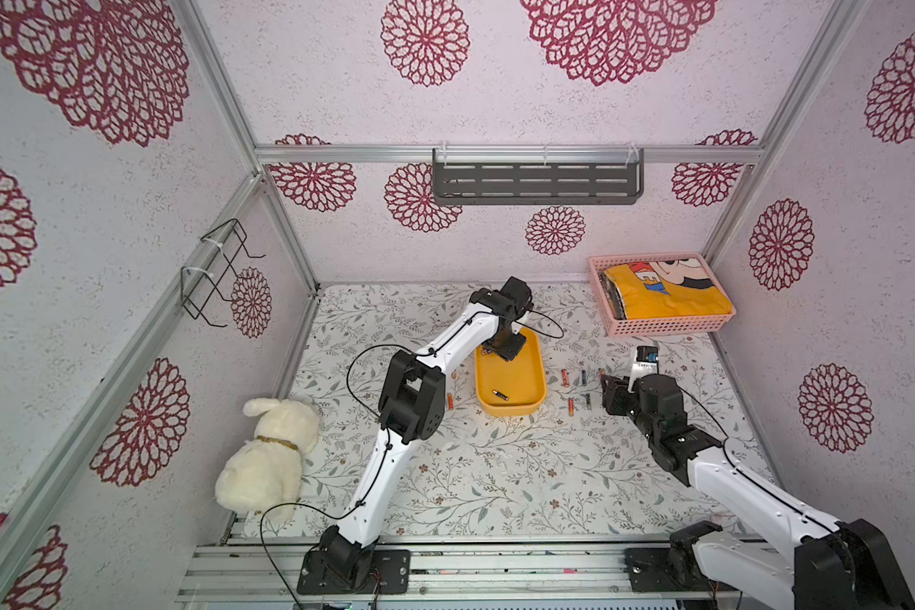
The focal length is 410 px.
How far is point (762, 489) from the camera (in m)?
0.51
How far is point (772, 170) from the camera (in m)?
0.96
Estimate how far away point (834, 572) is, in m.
0.41
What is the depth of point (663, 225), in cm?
115.1
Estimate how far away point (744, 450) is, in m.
0.91
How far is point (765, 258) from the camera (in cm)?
98.7
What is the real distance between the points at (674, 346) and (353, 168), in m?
0.95
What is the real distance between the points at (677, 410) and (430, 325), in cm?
68.8
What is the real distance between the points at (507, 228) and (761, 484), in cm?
83.9
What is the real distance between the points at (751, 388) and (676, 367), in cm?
19.5
